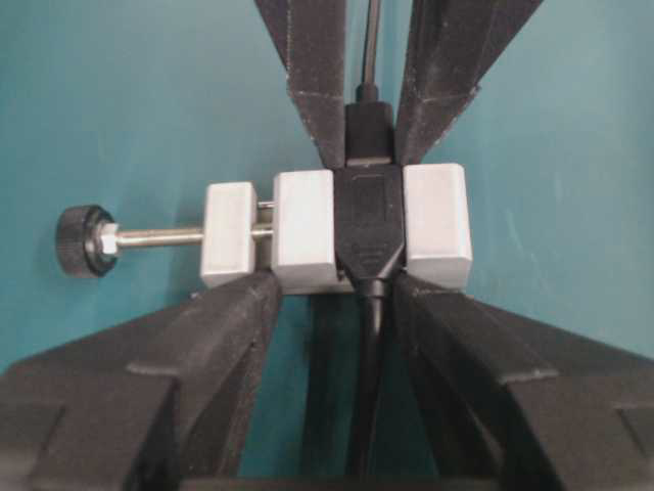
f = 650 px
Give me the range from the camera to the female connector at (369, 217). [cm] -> Approx. 14.8 centimetres.
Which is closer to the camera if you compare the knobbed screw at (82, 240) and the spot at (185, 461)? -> The spot at (185, 461).
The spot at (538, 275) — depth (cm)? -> Approx. 16.1 centimetres.
